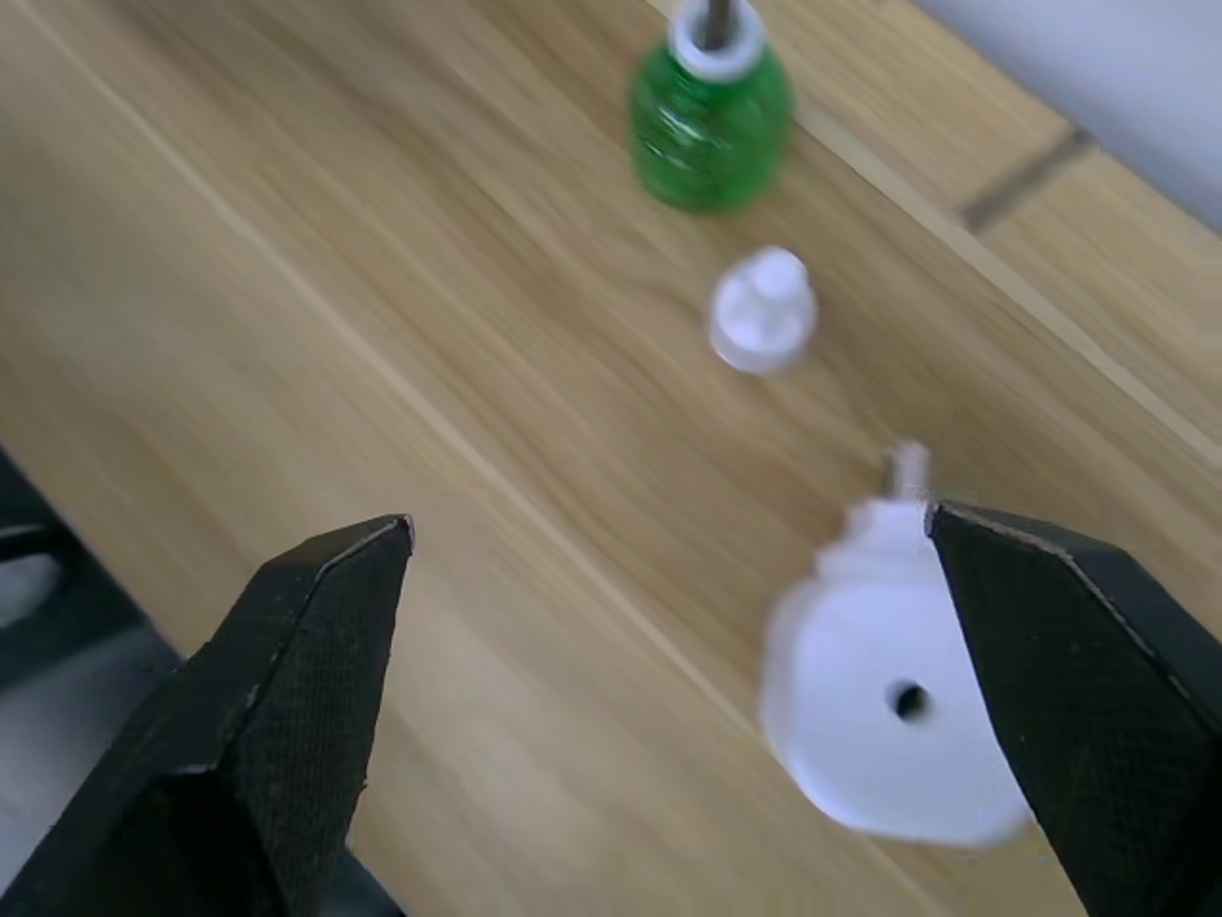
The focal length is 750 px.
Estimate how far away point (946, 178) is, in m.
0.223
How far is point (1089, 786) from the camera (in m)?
0.069
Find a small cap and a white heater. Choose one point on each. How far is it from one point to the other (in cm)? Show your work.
Small cap: at (764, 312), depth ≈ 19.1 cm
White heater: at (890, 696), depth ≈ 16.3 cm
Offset across the image ≈ 9.2 cm
Depth offset = 19.1 - 16.3 = 2.8 cm
Total distance = sqrt(offset across the image^2 + depth offset^2) = sqrt(9.2^2 + 2.8^2) = 9.6 cm
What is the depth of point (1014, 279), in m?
0.218
